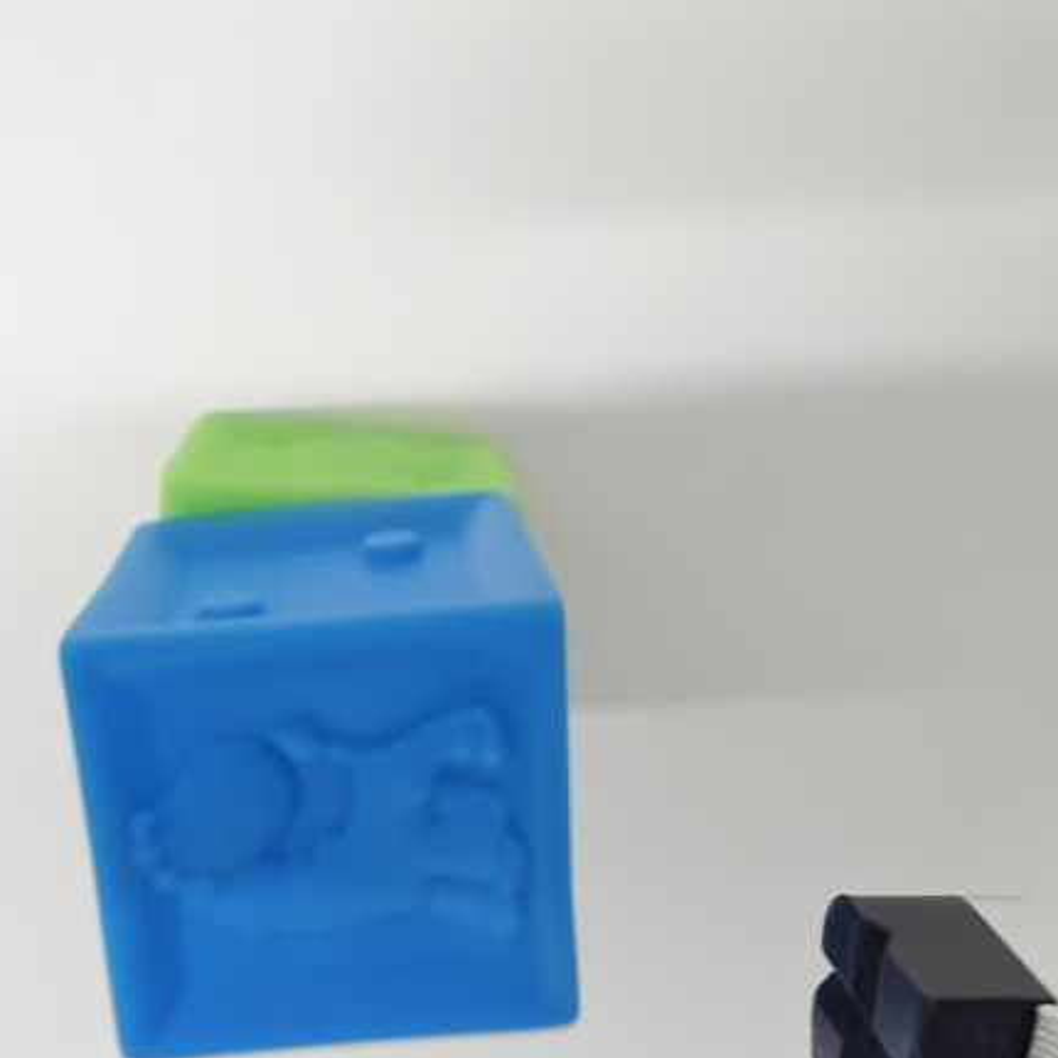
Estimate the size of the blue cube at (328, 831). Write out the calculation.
Physical size ~ 7.2 cm
Edges: (301, 510), (346, 1039)
Size in the image = sqrt((346 - 301)**2 + (1039 - 510)**2) = 531 px
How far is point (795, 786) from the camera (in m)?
0.249
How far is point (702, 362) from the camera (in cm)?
22.4
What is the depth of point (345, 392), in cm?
22.6
